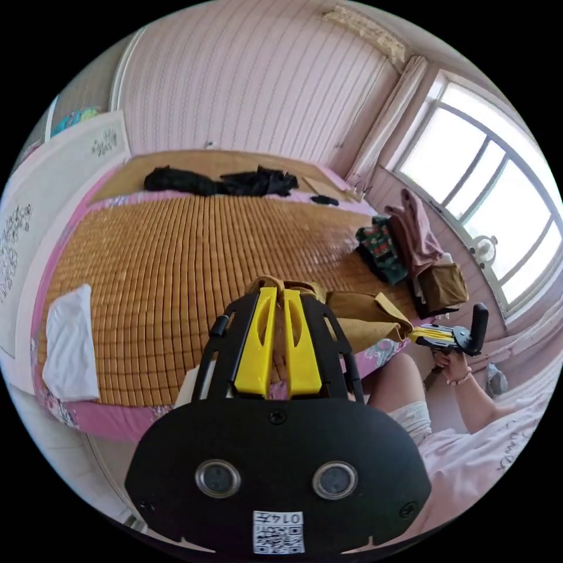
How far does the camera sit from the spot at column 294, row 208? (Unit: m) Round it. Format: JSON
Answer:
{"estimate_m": 0.94}
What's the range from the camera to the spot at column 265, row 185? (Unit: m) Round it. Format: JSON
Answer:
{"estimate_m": 0.92}
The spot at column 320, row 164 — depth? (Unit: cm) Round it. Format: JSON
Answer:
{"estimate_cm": 189}
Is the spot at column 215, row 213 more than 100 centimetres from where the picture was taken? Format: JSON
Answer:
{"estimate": false}
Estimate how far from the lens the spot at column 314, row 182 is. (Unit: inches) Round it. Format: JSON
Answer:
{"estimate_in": 53}
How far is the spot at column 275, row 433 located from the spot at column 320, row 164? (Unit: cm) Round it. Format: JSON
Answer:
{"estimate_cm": 258}
